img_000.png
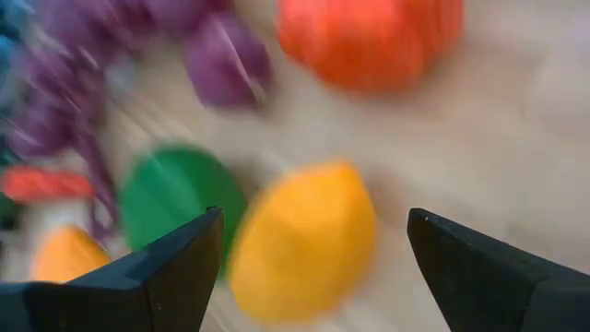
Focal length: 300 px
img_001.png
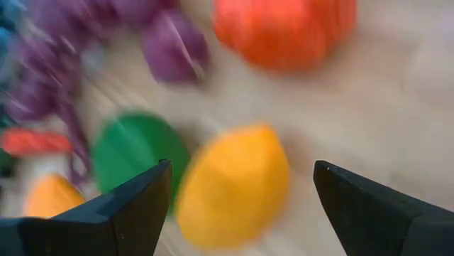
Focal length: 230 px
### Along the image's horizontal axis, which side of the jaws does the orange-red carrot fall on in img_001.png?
Left

